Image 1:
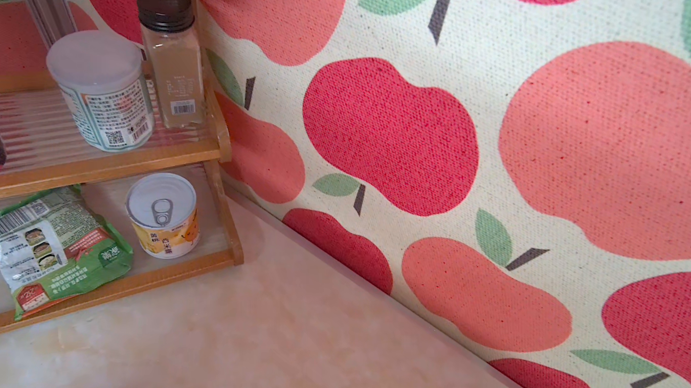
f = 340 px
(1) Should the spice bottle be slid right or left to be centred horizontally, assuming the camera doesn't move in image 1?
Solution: right
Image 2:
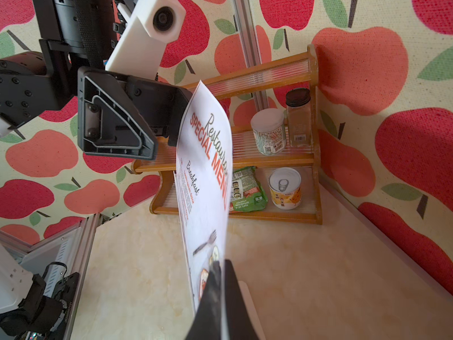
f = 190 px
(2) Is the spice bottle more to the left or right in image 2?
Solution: right
